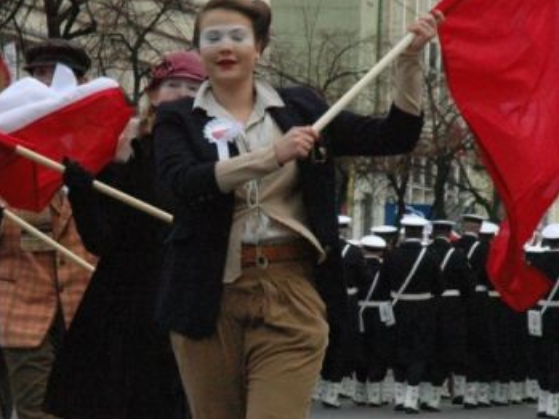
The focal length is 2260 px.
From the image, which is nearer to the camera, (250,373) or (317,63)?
(250,373)

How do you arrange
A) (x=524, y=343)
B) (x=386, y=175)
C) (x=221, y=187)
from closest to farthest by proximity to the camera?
(x=221, y=187) → (x=524, y=343) → (x=386, y=175)

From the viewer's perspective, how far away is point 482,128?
7769mm

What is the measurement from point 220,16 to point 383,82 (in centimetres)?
4276

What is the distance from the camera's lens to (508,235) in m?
7.65

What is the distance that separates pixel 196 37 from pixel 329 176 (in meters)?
0.64

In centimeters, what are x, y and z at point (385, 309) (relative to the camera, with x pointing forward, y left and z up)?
(2429, -114, -108)

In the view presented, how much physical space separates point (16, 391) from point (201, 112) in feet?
6.28

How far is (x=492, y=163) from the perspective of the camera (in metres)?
7.69

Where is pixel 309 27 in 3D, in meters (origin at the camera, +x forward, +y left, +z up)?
(64.48, -0.87, 5.18)

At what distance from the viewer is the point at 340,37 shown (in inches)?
2397

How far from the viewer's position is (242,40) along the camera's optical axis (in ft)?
22.5

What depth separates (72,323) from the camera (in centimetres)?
793

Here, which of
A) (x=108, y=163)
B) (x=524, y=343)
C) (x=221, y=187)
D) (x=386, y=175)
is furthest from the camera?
(x=386, y=175)

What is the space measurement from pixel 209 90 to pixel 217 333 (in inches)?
30.8

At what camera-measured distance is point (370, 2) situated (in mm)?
67996

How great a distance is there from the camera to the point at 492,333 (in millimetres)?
25242

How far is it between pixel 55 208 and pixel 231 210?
212 centimetres

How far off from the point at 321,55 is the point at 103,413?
46.1 m

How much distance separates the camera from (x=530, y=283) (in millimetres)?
7765

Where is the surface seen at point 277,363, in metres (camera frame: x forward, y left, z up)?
(6.53, 0.00, -0.45)

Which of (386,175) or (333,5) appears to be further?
(333,5)

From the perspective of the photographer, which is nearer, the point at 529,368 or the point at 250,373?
the point at 250,373
